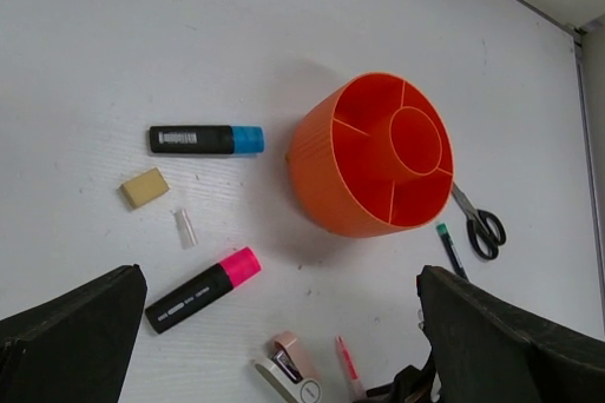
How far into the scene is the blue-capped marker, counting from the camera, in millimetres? 407mm
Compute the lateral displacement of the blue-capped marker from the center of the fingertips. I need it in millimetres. 77mm to the left
